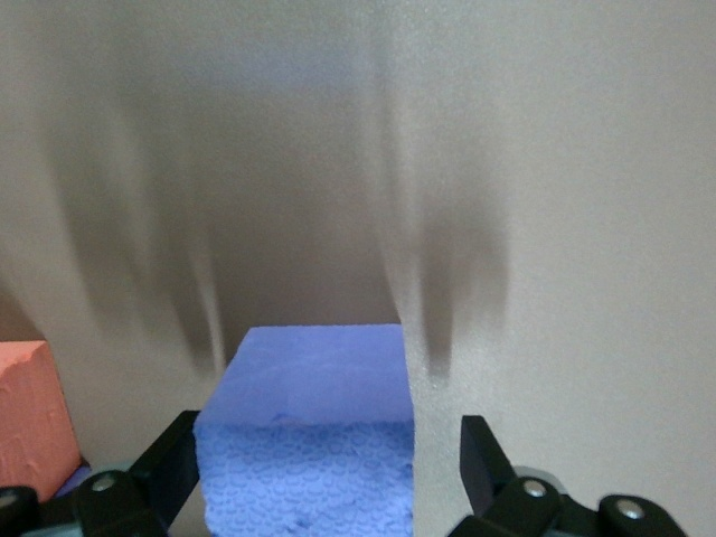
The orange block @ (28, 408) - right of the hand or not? No.
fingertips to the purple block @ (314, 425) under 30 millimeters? No.
